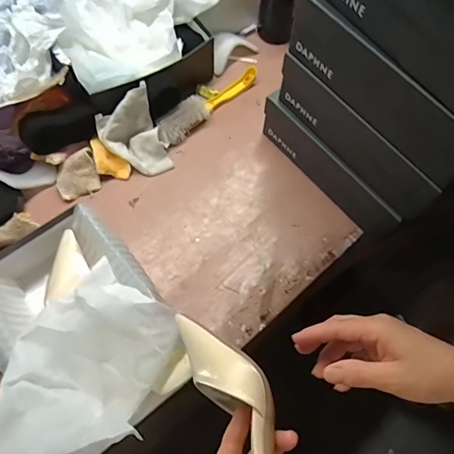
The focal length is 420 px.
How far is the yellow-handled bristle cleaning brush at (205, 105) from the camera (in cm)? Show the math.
Edges: (160, 141), (253, 66)
Physical span across the view ≈ 22.7 cm
Apparent span = √((253 - 160)² + (141 - 66)²) = 119 px
Distance = focal length × physical span / apparent span = 420 × 22.7 / 119 = 80.1 cm
